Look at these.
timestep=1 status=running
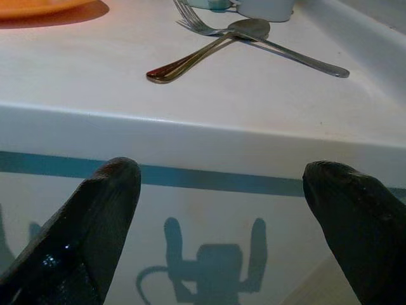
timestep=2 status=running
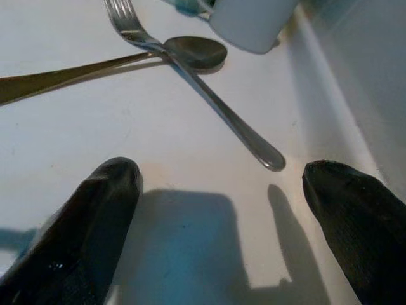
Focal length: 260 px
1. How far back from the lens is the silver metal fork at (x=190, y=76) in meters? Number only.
0.165
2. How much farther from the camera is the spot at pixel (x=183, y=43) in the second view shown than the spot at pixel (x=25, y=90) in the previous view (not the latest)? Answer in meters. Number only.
0.039
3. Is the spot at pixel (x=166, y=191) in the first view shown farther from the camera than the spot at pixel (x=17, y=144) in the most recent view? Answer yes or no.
yes
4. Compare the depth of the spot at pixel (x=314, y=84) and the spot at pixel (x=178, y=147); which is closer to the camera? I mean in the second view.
spot at pixel (x=178, y=147)
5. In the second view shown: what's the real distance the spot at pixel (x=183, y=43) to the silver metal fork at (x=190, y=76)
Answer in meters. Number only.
0.038
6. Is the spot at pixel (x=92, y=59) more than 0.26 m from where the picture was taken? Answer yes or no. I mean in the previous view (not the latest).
no
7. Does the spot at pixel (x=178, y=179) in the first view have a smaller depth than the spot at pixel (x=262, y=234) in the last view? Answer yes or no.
no
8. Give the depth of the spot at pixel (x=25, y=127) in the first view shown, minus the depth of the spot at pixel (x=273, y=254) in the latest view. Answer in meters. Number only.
0.034
